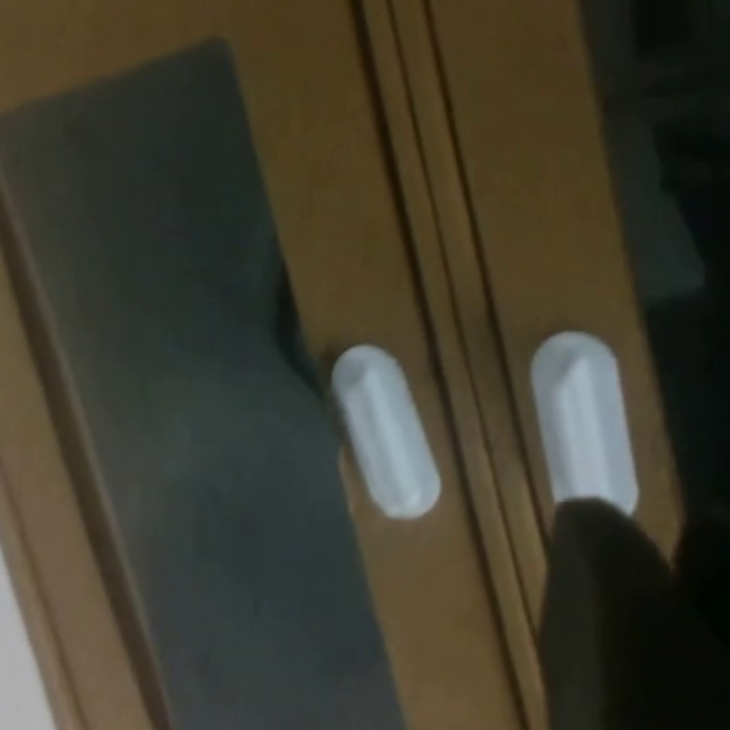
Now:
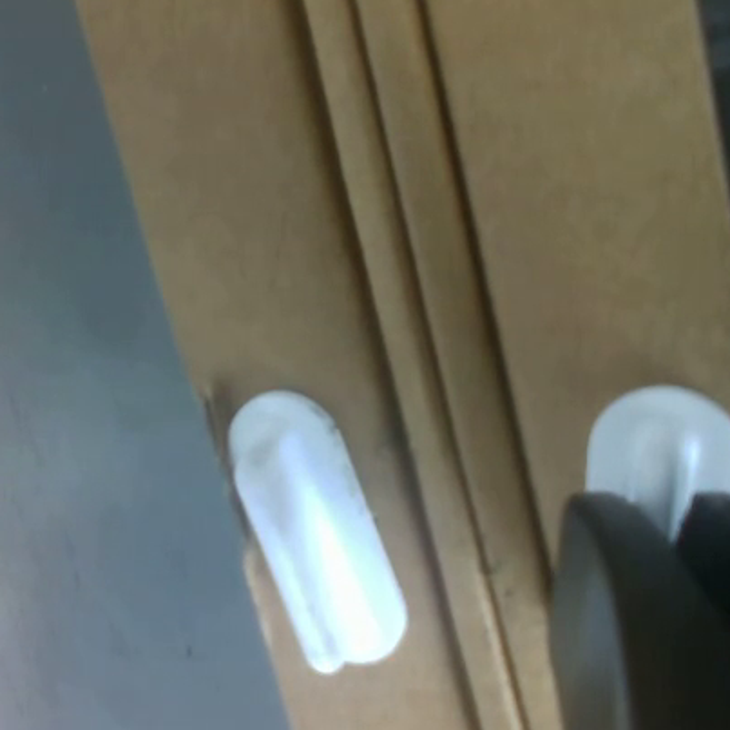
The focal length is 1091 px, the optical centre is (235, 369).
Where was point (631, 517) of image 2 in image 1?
on the gripper
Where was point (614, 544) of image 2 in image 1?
on the gripper
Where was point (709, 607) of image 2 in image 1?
on the gripper
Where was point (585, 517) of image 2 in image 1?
on the gripper
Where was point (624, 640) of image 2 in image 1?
on the gripper
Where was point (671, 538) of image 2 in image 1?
on the gripper
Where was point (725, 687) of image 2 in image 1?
on the gripper
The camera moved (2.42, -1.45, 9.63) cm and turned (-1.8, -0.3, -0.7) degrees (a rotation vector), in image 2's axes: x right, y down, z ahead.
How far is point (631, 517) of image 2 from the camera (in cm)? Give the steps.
In image 1: it moves with the camera, so can't triangulate
Depth by eye ~ 10.7 cm
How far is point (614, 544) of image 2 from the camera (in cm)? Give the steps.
In image 1: it moves with the camera, so can't triangulate
Depth by eye ~ 10.3 cm
